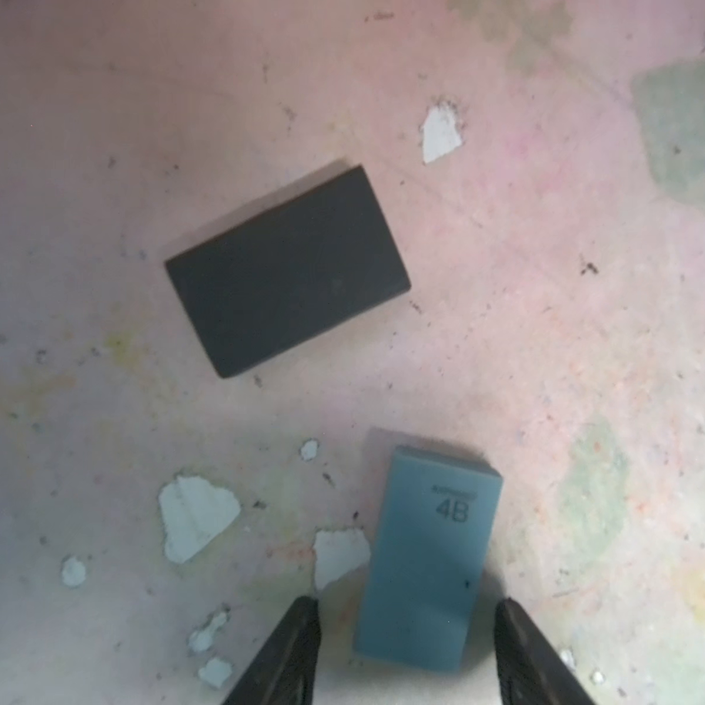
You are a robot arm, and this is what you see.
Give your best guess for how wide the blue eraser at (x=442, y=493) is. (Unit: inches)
0.9 inches
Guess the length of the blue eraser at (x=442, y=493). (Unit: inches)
1.7 inches
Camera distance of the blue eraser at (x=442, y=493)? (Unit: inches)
3.2 inches
